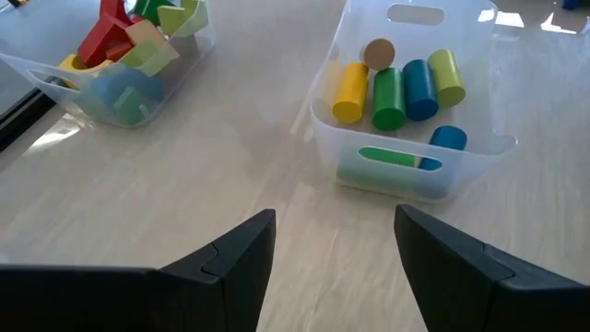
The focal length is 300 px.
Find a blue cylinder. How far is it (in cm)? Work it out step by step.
Pixel: (420, 100)
Edges: (405, 91), (435, 89)
Size in pixels = sqrt((435 - 405)^2 + (91 - 89)^2) = 30 px
Real size ≈ 2.7 cm
Depth = focal length * real size / size in pixels = 300 * 2.7 / 30 = 27.0 cm
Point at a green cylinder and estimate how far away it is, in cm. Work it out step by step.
Pixel: (388, 97)
Edges: (373, 99), (404, 99)
Size in pixels = 404 - 373 = 31 px
Real size ≈ 2.8 cm
Depth = focal length * real size / size in pixels = 300 * 2.8 / 31 = 27.1 cm
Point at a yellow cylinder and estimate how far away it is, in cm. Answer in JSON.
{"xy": [348, 102], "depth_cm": 28.3}
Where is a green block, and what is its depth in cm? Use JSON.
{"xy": [148, 13], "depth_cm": 34.3}
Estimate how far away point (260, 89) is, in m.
0.343
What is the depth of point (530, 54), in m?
0.354
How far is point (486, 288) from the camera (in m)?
0.060
